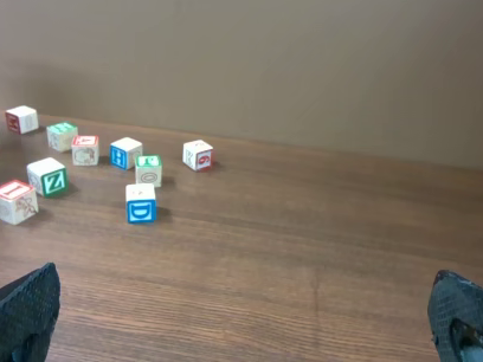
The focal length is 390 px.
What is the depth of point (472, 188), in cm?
54.6
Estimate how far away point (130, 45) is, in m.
0.578
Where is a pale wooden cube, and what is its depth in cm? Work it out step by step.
Position in the image: (20, 115)
Edges: (6, 123), (36, 116)
Size in the image = sqrt((36 - 6)^2 + (123 - 116)^2) = 31 px
Real size: about 4.2 cm
Depth = focal length * real size / size in the image = 390 * 4.2 / 31 = 52.8 cm
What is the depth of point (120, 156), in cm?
49.4
